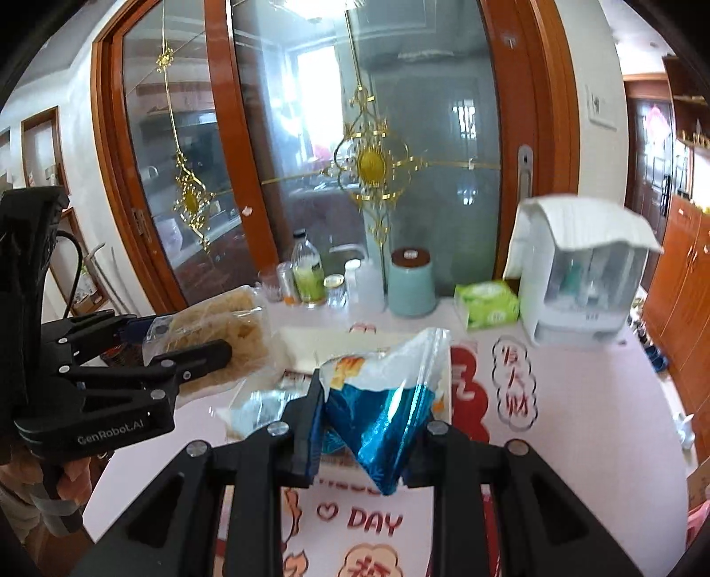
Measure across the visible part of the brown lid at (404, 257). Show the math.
Physical span ~ 8.6 cm
Endpoints: (391, 257), (430, 257)
Apparent span = 430 - 391 = 39 px
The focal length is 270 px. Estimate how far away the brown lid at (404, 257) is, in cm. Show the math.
Depth = focal length * physical span / apparent span = 270 * 8.6 / 39 = 59.5 cm
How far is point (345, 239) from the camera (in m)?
0.689
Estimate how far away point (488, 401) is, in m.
0.402
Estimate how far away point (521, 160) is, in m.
0.441
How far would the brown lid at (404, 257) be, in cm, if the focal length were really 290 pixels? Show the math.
Depth = focal length * physical span / apparent span = 290 * 8.6 / 39 = 63.9 cm
